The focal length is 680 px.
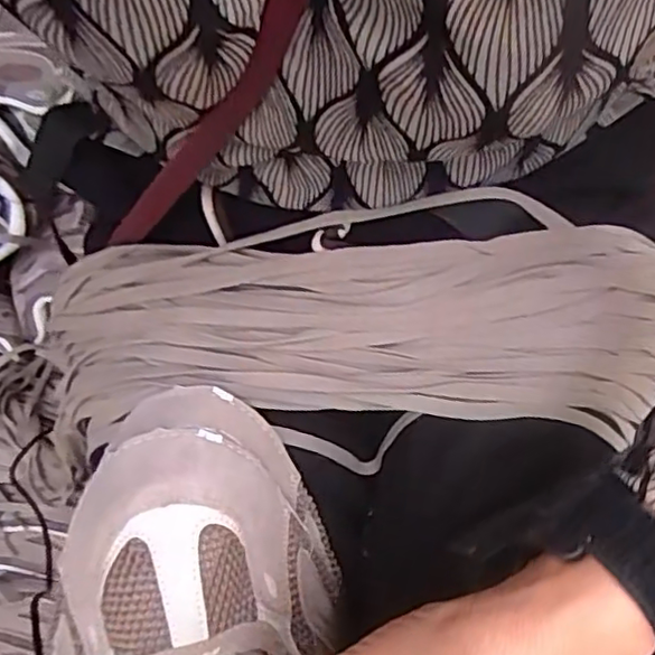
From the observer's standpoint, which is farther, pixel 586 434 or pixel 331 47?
pixel 586 434

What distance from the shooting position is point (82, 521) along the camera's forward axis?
0.906 feet

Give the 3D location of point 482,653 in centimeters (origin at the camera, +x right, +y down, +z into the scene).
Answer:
(4.2, 9.0, 17.2)

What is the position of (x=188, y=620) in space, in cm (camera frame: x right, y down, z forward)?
(-5.4, 11.6, 25.8)

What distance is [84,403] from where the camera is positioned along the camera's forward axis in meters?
0.360

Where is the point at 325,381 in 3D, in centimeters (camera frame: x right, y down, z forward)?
(0.0, 2.7, 32.4)

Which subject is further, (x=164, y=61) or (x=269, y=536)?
(x=269, y=536)

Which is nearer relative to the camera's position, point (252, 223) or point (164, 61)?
point (164, 61)

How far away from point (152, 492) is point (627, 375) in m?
0.224

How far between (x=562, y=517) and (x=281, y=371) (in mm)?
162

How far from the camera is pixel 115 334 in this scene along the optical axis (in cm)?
35.2

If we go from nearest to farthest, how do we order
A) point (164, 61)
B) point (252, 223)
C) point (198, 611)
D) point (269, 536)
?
point (164, 61) → point (198, 611) → point (269, 536) → point (252, 223)

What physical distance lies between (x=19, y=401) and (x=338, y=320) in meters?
0.462

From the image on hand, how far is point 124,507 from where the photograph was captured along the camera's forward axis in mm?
266

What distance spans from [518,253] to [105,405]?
21.1 centimetres

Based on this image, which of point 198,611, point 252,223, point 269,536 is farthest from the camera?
point 252,223

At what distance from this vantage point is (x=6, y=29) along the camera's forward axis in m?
0.654

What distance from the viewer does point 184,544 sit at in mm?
263

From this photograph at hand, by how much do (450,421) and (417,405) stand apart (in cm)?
1.8

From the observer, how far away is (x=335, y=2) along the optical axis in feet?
0.689

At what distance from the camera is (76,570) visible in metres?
0.275

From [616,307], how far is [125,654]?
263mm

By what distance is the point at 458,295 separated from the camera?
30.6cm
